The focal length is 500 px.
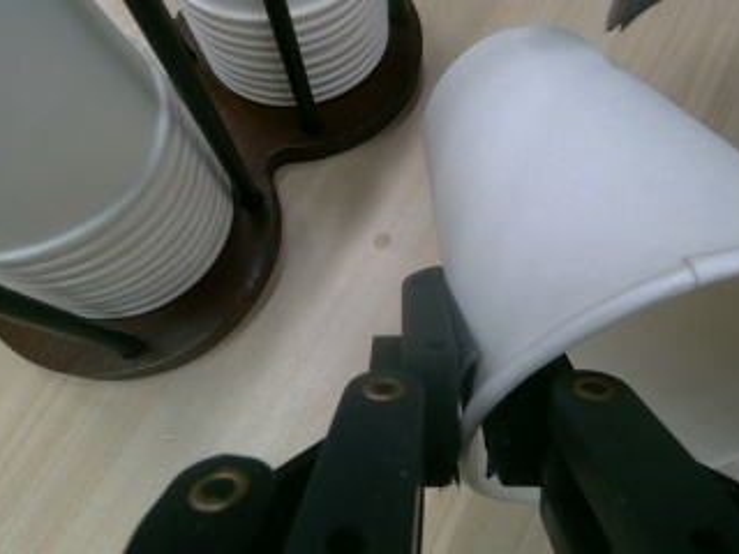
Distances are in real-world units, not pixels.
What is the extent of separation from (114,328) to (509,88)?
0.14 metres

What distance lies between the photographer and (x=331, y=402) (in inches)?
6.83

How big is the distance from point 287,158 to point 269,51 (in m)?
0.04

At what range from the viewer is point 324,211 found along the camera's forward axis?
0.20 m

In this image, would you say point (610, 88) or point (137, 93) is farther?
point (137, 93)

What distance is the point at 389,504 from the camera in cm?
5.1

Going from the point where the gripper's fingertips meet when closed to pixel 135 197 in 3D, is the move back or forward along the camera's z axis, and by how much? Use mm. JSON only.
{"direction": "forward", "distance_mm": 20}

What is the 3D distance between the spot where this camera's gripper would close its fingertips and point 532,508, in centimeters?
8.7

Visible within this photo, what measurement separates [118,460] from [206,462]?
135mm

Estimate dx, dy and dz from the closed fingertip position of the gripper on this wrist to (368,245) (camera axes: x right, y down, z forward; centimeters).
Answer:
(-1.9, -1.9, 7.9)

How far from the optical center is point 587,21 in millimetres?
220

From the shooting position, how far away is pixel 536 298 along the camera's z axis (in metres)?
0.07

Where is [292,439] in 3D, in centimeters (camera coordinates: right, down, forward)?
(-2.6, 5.5, 17.1)

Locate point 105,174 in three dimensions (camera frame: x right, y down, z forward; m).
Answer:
(-0.062, -0.024, 0.124)

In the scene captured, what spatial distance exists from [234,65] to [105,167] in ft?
0.27

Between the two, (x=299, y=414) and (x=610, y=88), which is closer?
(x=610, y=88)

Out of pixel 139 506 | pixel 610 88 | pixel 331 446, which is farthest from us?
pixel 139 506

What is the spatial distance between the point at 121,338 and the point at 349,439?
127 mm

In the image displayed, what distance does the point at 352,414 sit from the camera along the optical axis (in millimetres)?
65

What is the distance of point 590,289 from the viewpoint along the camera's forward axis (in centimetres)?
6.8

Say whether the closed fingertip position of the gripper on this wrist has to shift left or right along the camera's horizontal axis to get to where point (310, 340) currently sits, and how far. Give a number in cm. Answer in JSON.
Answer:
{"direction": "left", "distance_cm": 3.9}

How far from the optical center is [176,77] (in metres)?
0.12

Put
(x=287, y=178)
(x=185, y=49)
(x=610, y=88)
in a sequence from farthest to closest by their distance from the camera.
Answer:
(x=287, y=178) → (x=185, y=49) → (x=610, y=88)

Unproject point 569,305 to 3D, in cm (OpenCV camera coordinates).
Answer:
(2.9, 0.4, 7.0)

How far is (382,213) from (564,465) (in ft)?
0.45

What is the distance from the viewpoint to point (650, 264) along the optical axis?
0.212ft

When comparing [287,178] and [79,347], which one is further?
[287,178]
